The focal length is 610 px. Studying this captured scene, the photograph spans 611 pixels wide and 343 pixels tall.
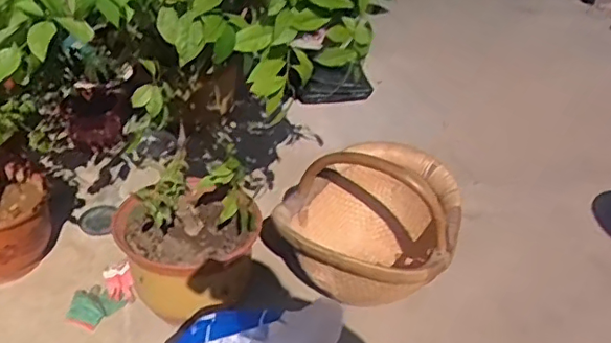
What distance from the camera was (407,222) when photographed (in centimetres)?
191.1

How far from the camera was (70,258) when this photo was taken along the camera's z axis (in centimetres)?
182.9

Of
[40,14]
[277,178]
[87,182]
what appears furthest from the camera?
[277,178]

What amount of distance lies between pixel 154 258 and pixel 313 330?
23.54 inches

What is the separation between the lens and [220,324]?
1011 millimetres

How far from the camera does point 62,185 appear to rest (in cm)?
209.7

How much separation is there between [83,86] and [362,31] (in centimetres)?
163.2

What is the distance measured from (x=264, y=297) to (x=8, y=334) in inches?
27.60

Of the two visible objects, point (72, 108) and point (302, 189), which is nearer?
point (302, 189)

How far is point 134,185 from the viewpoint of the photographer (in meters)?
2.17

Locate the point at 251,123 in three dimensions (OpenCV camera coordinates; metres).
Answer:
(-0.219, -0.193, 2.462)

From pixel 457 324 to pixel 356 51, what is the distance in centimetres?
108.7

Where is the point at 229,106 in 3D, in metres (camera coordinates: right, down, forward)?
(-0.302, -0.261, 2.415)

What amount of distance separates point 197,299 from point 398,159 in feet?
2.26

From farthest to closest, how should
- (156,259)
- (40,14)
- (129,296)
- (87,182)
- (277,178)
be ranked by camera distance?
(277,178) > (87,182) > (129,296) > (156,259) > (40,14)

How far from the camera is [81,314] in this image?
1594 mm

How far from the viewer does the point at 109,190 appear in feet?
7.07

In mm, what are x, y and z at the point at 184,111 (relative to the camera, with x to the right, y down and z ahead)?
(-458, -228, 2293)

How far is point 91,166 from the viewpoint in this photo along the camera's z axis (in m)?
2.17

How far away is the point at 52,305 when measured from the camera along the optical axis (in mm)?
1669

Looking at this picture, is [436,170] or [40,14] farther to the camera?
[436,170]

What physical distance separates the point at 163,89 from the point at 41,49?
25.4 cm

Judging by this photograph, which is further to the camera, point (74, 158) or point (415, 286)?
point (74, 158)
